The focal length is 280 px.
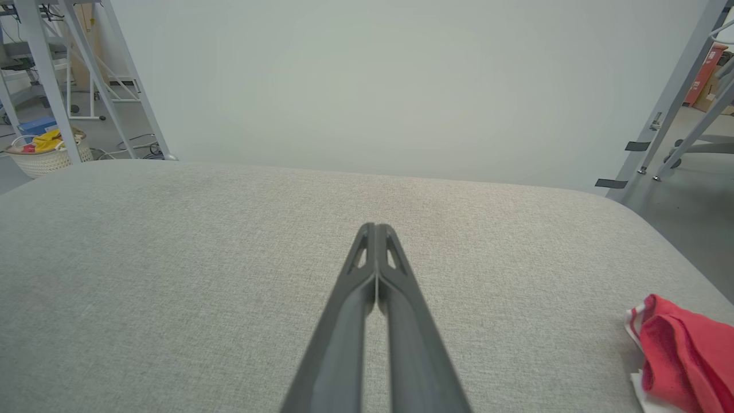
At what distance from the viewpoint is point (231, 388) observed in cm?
20.5

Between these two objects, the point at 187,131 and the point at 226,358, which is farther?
the point at 187,131

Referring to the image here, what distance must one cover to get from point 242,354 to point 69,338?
6.39 inches

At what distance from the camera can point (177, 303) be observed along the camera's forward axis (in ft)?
0.853

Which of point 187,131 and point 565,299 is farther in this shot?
point 187,131

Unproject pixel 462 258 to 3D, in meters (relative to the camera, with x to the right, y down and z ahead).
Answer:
(0.107, 0.060, 0.310)

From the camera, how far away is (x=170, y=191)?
42.0 centimetres

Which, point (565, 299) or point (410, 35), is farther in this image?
point (410, 35)

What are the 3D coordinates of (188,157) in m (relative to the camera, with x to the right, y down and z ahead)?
(-0.519, -0.137, 0.818)

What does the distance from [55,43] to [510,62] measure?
2.942m

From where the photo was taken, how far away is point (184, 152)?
816 millimetres

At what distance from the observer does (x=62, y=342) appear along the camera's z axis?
0.229 m

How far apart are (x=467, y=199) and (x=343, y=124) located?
0.368 meters

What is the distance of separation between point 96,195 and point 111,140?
167.2 cm

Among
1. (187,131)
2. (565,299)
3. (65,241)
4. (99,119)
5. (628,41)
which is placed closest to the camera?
(565,299)

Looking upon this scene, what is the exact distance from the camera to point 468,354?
226 millimetres

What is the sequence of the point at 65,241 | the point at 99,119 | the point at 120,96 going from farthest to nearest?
the point at 120,96 > the point at 99,119 > the point at 65,241

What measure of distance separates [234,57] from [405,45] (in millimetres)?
381

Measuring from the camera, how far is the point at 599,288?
0.282 meters

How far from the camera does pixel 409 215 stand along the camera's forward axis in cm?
37.5

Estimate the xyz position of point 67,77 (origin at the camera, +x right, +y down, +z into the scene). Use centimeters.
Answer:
(-218.6, -93.3, 194.4)

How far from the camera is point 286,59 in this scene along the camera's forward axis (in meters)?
0.605

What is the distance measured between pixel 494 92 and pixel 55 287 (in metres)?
0.722
